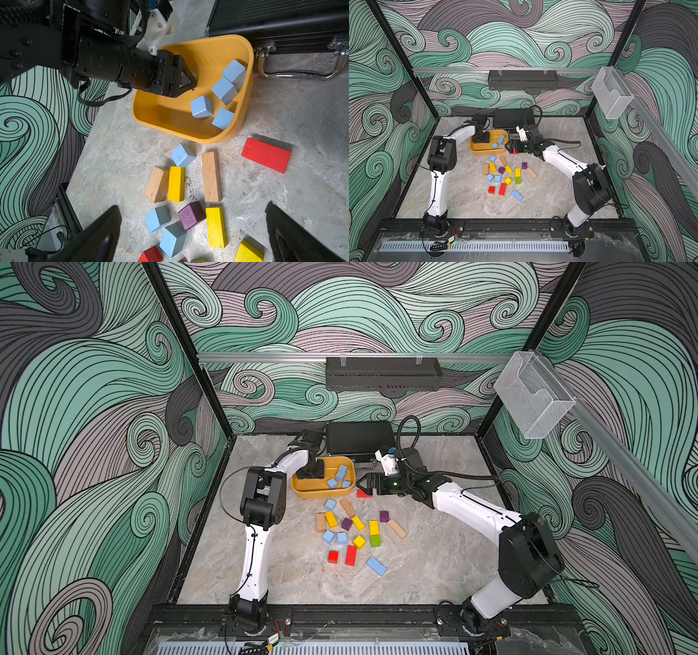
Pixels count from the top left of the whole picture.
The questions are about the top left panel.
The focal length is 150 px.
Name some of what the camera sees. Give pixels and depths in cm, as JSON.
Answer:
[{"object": "yellow tray", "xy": [158, 113], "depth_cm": 37.4}]

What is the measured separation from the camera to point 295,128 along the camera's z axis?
0.634 ft

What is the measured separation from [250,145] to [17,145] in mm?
688

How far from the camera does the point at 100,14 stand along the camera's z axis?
169mm

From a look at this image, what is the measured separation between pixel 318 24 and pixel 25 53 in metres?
0.309

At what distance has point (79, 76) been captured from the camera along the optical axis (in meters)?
0.192

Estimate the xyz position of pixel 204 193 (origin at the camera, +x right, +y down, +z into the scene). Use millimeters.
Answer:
(52, 97, 242)

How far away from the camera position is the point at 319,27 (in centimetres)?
15.6

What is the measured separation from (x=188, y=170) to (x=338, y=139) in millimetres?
225

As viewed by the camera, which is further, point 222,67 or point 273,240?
point 222,67

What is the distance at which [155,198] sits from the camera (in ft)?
0.943

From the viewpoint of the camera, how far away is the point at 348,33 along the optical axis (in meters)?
0.146

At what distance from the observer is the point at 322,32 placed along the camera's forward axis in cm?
15.8

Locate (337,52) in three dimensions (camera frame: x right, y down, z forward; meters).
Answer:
(0.201, -0.090, 0.159)

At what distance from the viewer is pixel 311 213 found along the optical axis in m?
0.165

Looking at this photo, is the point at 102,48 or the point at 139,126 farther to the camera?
the point at 139,126

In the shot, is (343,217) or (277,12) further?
(277,12)

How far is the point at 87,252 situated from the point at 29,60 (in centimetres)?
16.8
